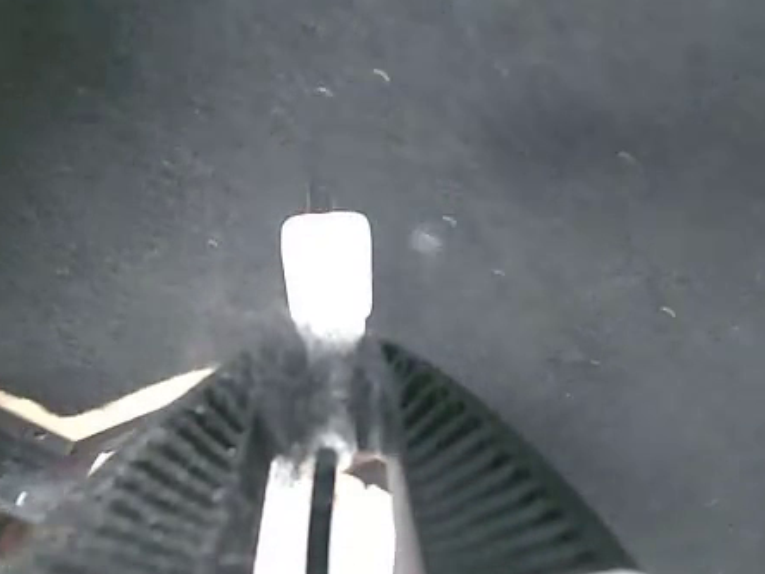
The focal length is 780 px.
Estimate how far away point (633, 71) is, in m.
0.18
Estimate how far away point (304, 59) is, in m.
0.18
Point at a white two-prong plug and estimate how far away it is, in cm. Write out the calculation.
Pixel: (324, 273)
Endpoints: (325, 213), (330, 345)
Size in pixels = √((330 − 325)² + (345 − 213)²) = 132 px
Real size ≈ 2.2 cm
Distance from the camera = focal length × real size ÷ size in pixels = 780 × 2.2 ÷ 132 = 13.0 cm
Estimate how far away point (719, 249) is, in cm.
20.1
